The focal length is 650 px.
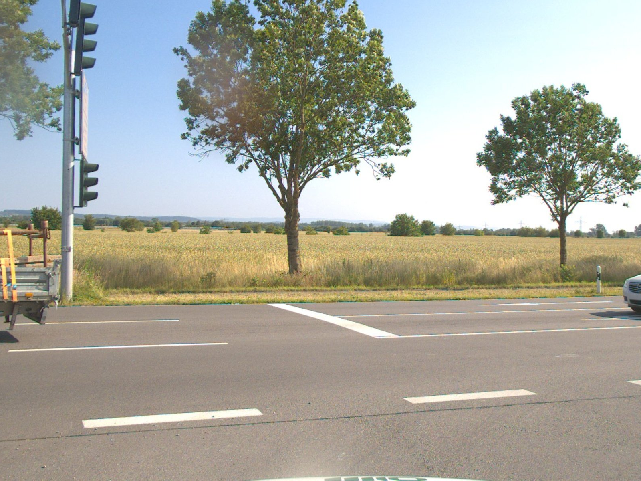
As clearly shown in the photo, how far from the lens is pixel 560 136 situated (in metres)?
33.3

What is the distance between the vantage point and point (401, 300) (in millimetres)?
19524

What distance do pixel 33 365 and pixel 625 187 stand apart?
1277 inches

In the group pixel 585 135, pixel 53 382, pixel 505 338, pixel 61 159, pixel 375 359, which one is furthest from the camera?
pixel 585 135

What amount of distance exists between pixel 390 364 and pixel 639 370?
3.20m

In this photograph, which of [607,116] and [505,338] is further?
[607,116]

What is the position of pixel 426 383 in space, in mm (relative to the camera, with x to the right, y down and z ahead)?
(1206, 1542, 7309)

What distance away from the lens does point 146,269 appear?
27.5 meters

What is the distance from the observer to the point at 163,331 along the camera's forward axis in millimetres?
11212

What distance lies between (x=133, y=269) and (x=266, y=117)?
899 cm

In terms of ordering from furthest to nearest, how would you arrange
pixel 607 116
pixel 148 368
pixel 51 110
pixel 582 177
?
1. pixel 582 177
2. pixel 607 116
3. pixel 51 110
4. pixel 148 368

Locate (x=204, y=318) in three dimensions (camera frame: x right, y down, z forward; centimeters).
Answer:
(-238, 153, 1335)

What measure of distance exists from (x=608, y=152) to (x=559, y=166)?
2292mm

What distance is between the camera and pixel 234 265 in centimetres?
3111

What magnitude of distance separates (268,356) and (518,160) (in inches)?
1226

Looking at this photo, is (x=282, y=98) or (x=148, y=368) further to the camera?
(x=282, y=98)

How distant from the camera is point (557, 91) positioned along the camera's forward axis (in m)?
30.6

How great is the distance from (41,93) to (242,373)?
21431 millimetres

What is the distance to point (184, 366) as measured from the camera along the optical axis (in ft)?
26.1

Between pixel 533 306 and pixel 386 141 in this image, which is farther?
pixel 386 141

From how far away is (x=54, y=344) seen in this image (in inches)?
384

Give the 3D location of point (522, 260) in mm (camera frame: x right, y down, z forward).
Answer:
(12097, 1162, 38338)

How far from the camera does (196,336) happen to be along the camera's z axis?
422 inches
